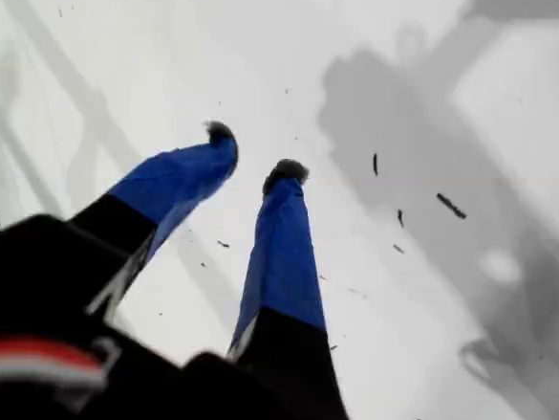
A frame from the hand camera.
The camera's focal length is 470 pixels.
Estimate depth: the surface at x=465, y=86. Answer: 17.9 cm.
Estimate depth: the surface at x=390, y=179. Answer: 20.7 cm.
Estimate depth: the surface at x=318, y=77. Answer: 21.2 cm.
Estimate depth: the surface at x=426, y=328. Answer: 21.8 cm.
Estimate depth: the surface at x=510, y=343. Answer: 19.6 cm.
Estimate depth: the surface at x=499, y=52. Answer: 17.0 cm.
